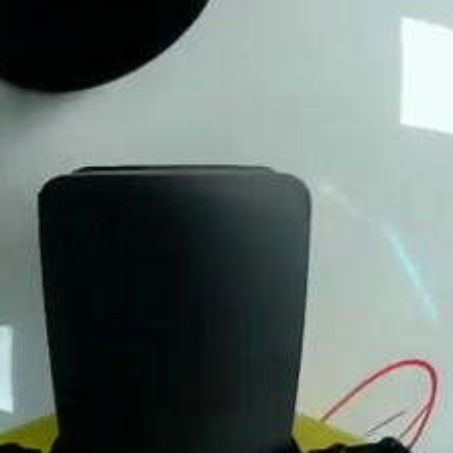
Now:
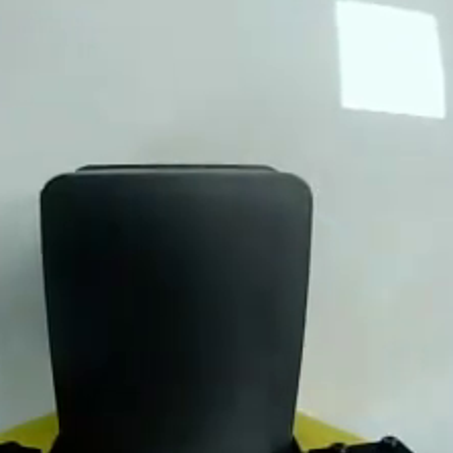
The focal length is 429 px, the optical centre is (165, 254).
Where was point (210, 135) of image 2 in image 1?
out of view
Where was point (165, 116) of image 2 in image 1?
out of view
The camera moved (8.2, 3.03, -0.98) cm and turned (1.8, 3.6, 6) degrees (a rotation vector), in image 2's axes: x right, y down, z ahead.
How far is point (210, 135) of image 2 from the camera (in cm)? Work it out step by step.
In image 1: out of view, so can't triangulate
Depth by eye ≈ 10.6 cm
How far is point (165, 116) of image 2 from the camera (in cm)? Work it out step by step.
In image 1: out of view, so can't triangulate
Depth by eye ≈ 10.7 cm
